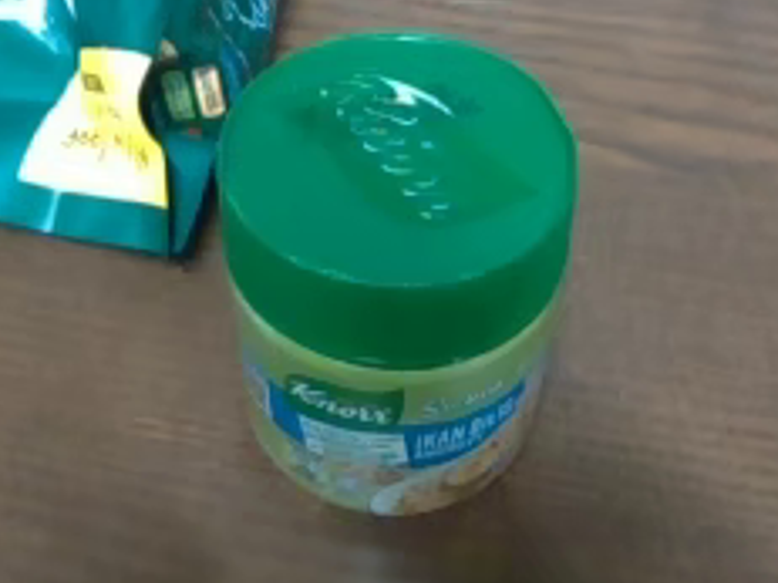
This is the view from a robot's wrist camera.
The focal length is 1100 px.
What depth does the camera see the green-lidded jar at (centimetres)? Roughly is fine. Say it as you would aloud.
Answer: twenty centimetres
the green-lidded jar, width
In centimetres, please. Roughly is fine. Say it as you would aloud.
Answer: six centimetres
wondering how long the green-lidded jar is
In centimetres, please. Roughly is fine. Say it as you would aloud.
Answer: ten centimetres
